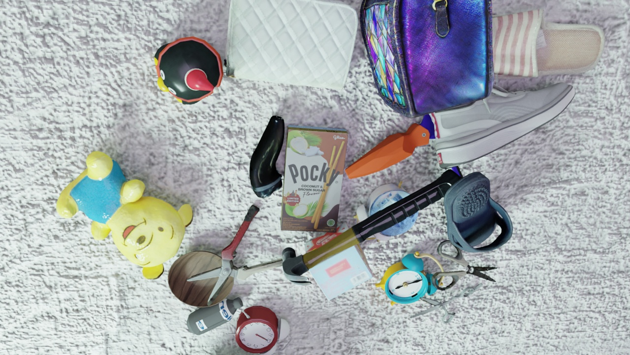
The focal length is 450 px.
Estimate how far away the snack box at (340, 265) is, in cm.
82.3
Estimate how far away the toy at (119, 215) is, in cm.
76.1
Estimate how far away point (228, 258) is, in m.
0.819
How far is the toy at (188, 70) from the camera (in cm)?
67.3
